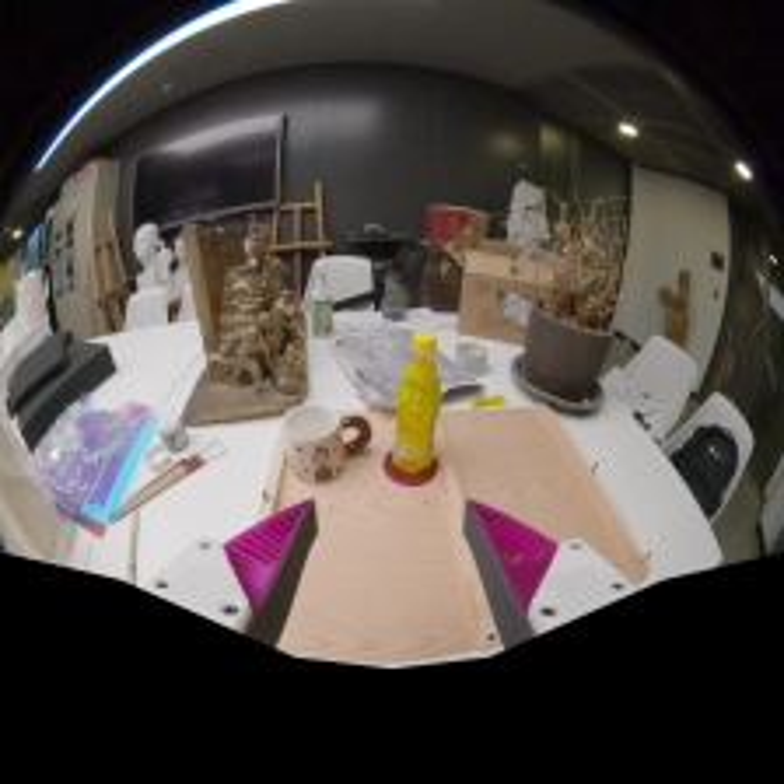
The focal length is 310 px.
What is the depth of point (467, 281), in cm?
89.3
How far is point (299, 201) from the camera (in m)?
1.997
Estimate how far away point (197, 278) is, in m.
0.513
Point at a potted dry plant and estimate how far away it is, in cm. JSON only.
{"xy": [568, 341], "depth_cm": 57.3}
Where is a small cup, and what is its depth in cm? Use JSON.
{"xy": [316, 453], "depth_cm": 42.0}
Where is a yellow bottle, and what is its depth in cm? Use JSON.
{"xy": [418, 393], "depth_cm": 39.7}
